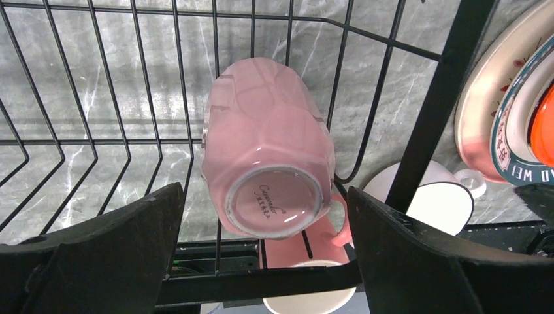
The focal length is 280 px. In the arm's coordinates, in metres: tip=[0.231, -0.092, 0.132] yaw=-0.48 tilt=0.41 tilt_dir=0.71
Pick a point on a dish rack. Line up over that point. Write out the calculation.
Dish rack: pixel (255, 282)
Spot straight below the gripper: (264, 191)
Error right in the image ~ -0.009 m
Error up in the image ~ -0.042 m
Image right, in the arm's axes = (cos(yaw), sin(yaw)) = (cos(-0.48), sin(-0.48)) = (0.887, -0.462)
Image up, in the arm's axes = (-sin(yaw), cos(yaw)) = (0.462, 0.887)
Move = error right * image right + error up * image up = -0.009 * (0.887, -0.462) + (-0.042) * (0.462, 0.887) = (-0.027, -0.033) m
New position = tip + move = (0.231, -0.092) + (-0.027, -0.033) = (0.204, -0.125) m
Distance to move = sqrt((-0.027)**2 + (-0.033)**2) = 0.043 m
Lined up to begin with (within 0.02 m)? 0.043 >= 0.02, so no
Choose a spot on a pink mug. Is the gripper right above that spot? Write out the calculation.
Pink mug: pixel (268, 163)
Spot straight below the gripper: (264, 191)
Error right in the image ~ -0.001 m
Error up in the image ~ 0.025 m
Image right, in the arm's axes = (cos(yaw), sin(yaw)) = (cos(-0.48), sin(-0.48)) = (0.887, -0.462)
Image up, in the arm's axes = (-sin(yaw), cos(yaw)) = (0.462, 0.887)
Move = error right * image right + error up * image up = -0.001 * (0.887, -0.462) + 0.025 * (0.462, 0.887) = (0.011, 0.023) m
New position = tip + move = (0.231, -0.092) + (0.011, 0.023) = (0.242, -0.069) m
Distance to move = sqrt(0.011**2 + 0.023**2) = 0.025 m
Lined up (within 0.02 m)? 0.025 >= 0.02, so no
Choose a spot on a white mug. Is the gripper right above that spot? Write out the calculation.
White mug: pixel (441, 206)
Spot straight below the gripper: (264, 191)
Error right in the image ~ 0.188 m
Error up in the image ~ -0.090 m
Image right, in the arm's axes = (cos(yaw), sin(yaw)) = (cos(-0.48), sin(-0.48)) = (0.887, -0.462)
Image up, in the arm's axes = (-sin(yaw), cos(yaw)) = (0.462, 0.887)
Move = error right * image right + error up * image up = 0.188 * (0.887, -0.462) + (-0.090) * (0.462, 0.887) = (0.125, -0.167) m
New position = tip + move = (0.231, -0.092) + (0.125, -0.167) = (0.356, -0.259) m
Distance to move = sqrt(0.125**2 + (-0.167)**2) = 0.209 m
Lined up (within 0.02 m)? 0.209 >= 0.02, so no
